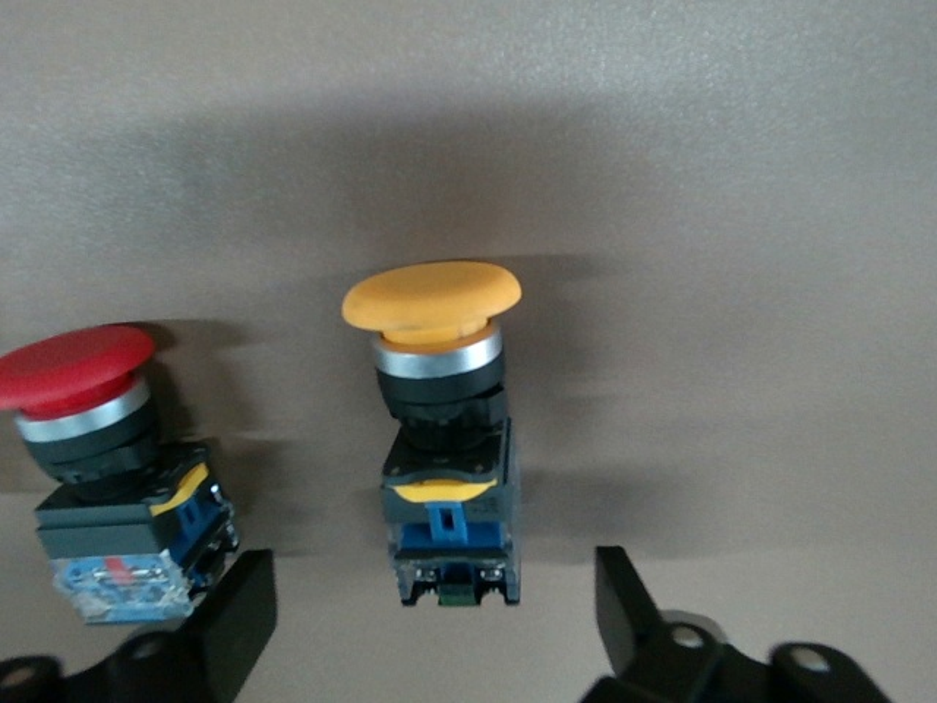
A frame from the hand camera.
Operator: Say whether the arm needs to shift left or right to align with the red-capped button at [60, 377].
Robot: Confirmed: left.
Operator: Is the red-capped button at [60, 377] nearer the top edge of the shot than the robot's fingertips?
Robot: Yes.
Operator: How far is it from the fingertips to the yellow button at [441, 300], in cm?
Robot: Something like 8cm.
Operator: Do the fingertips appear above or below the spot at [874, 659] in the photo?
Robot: The fingertips appear above the spot at [874, 659] in the photo.
